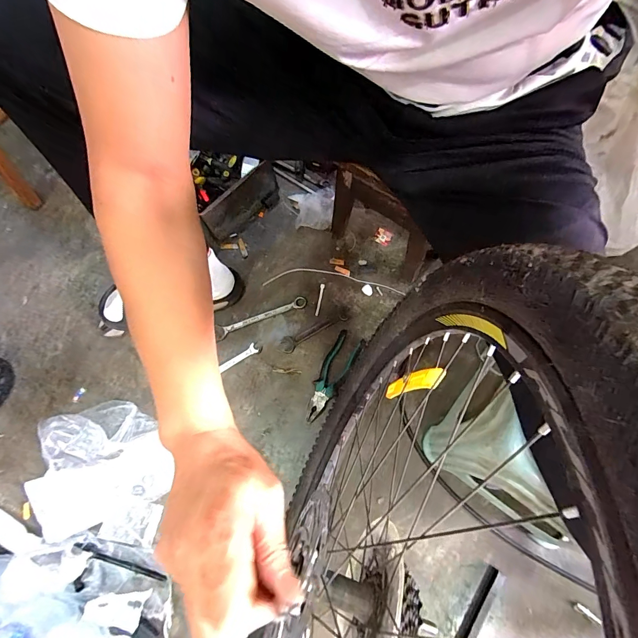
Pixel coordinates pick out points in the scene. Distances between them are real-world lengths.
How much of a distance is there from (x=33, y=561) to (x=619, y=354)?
32.78 inches

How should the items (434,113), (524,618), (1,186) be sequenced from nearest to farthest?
(434,113) < (524,618) < (1,186)

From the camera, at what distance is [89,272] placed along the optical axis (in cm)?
81.3

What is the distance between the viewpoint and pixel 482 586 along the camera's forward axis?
1.954 feet

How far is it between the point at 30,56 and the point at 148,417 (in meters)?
0.575

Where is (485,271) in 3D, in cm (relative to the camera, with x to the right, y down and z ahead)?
(12.3, -3.5, 26.2)

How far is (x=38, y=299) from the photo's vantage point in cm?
79.4

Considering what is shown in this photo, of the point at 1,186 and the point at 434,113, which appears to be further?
the point at 1,186

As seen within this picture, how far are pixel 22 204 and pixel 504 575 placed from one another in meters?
1.299

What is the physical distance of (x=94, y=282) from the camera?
31.48 inches

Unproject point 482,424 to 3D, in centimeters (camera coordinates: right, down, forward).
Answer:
(24.0, 15.5, 51.6)

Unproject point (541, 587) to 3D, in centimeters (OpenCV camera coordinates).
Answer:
(37.7, 45.4, 59.9)

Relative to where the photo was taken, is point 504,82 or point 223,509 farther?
point 504,82

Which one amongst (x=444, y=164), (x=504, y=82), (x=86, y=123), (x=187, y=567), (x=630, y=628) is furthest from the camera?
(x=444, y=164)

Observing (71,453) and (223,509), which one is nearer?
(223,509)

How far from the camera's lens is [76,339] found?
75.5 centimetres

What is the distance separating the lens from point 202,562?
202mm

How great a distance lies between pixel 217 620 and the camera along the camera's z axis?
7.28 inches

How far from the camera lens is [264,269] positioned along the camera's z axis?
2.617ft

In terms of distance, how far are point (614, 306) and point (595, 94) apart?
36.3cm

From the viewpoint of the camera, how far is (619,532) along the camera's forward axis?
0.378ft

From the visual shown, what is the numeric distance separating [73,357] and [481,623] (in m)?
0.901

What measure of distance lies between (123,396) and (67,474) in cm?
16.0
